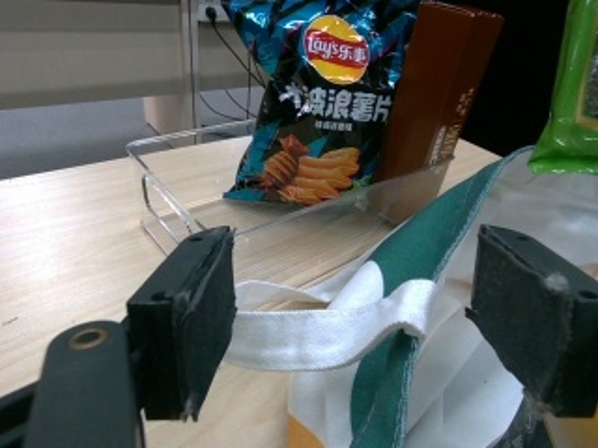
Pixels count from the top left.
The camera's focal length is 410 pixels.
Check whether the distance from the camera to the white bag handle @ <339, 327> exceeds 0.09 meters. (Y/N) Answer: Y
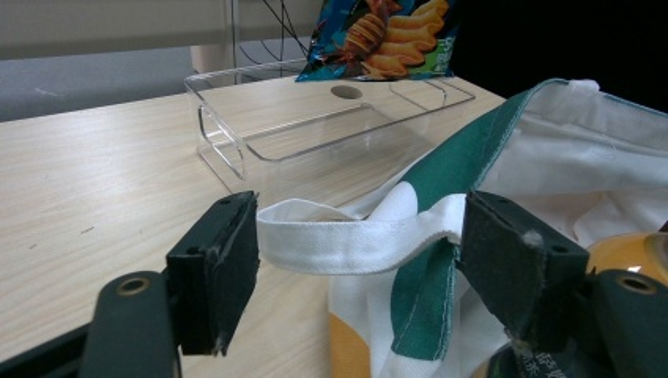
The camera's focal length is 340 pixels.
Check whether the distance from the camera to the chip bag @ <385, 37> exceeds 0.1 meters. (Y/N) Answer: Y
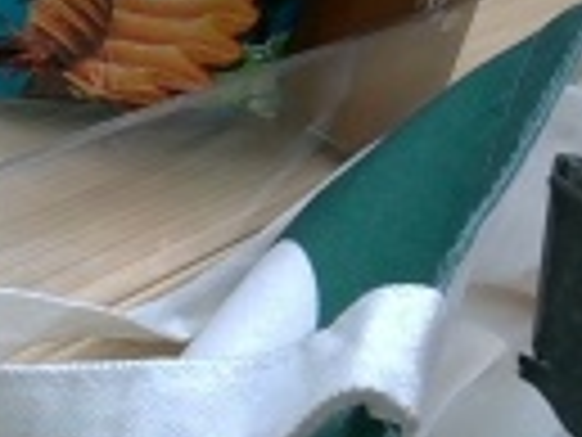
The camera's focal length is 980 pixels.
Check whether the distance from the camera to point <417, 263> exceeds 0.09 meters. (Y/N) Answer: Y
